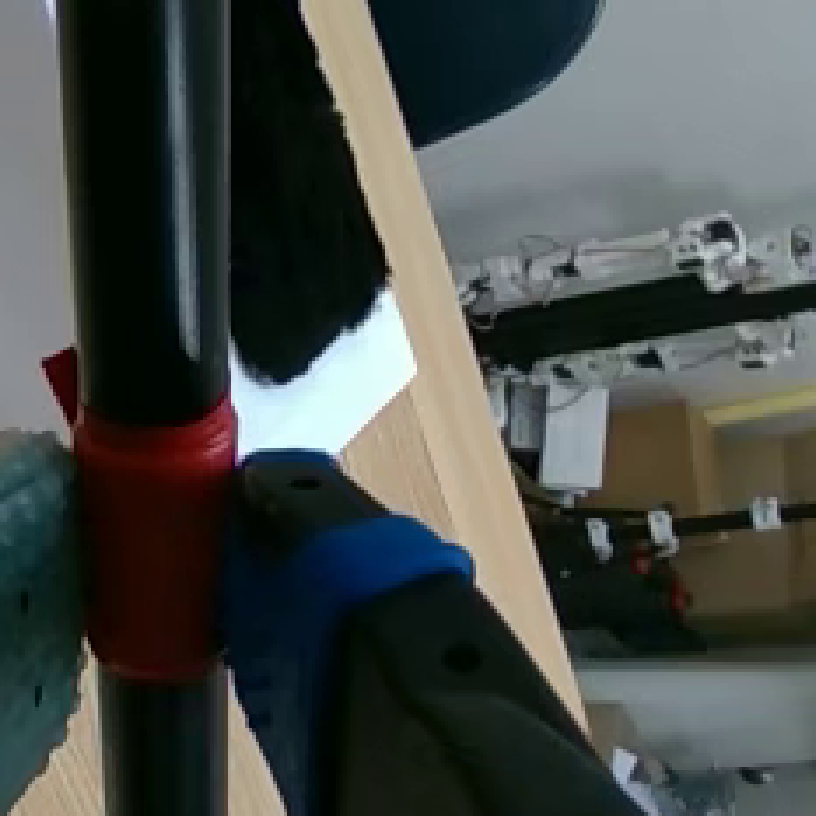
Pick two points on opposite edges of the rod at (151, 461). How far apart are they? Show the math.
Actual size ≈ 1.3 cm
Edges: (78, 462), (232, 461)
Size in the image = sqrt((232 - 78)^2 + (462 - 461)^2) = 154 px
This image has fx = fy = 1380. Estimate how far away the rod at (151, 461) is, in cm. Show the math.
Depth = focal length * actual size / size in the image = 1380 * 1.3 / 154 = 11.6 cm
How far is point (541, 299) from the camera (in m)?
2.070
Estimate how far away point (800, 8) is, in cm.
165.3
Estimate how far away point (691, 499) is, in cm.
239.4
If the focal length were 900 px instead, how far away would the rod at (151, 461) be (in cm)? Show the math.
Depth = focal length * actual size / size in the image = 900 * 1.3 / 154 = 7.6 cm
